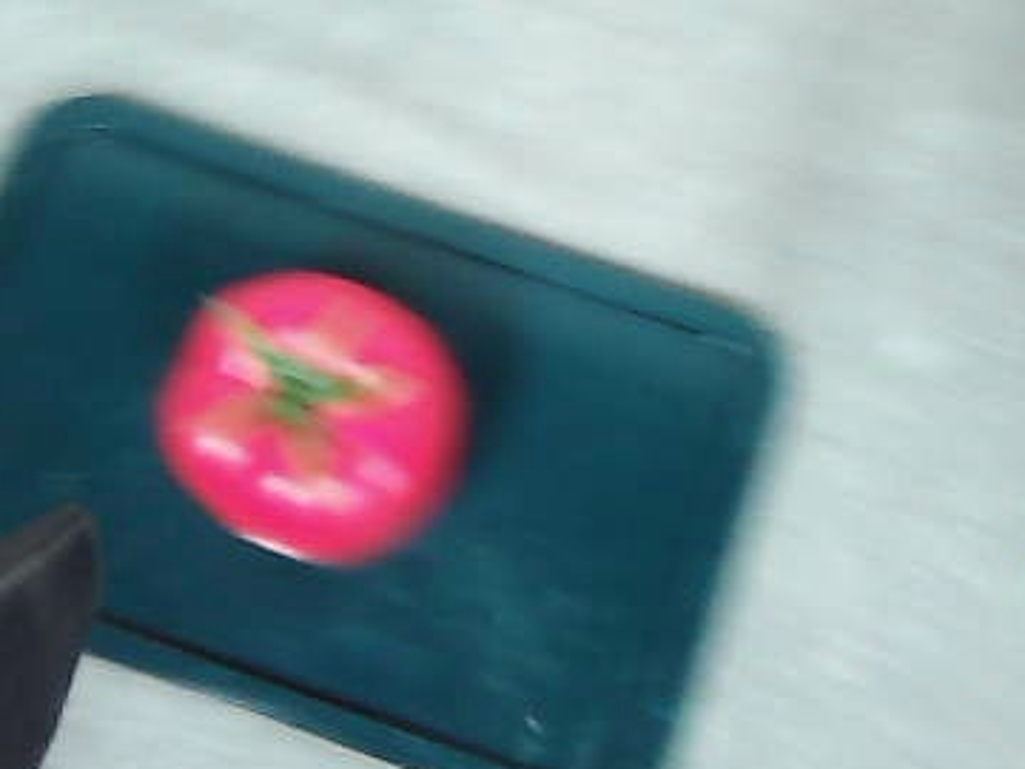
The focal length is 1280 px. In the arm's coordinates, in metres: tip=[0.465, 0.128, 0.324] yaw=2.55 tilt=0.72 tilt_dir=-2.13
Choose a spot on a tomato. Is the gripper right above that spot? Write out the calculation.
Tomato: at (308, 411)
Spot straight below the gripper: (591, 651)
Offset right in the picture ≈ -0.075 m
Offset up in the picture ≈ 0.058 m
Picture right, in the arm's axes = (cos(yaw), sin(yaw)) = (cos(2.55), sin(2.55)) = (-0.830, 0.558)
Picture up, in the arm's axes = (-sin(yaw), cos(yaw)) = (-0.558, -0.830)
Move = offset right · picture right + offset up · picture up = -0.075 · (-0.830, 0.558) + 0.058 · (-0.558, -0.830) = (0.030, -0.090) m
New position = tip + move = (0.465, 0.128) + (0.030, -0.090) = (0.495, 0.038) m
Distance to move = √(0.030² + (-0.090)²) = 0.095 m
Lined up (within 0.02 m)? 0.095 ≥ 0.02, so no
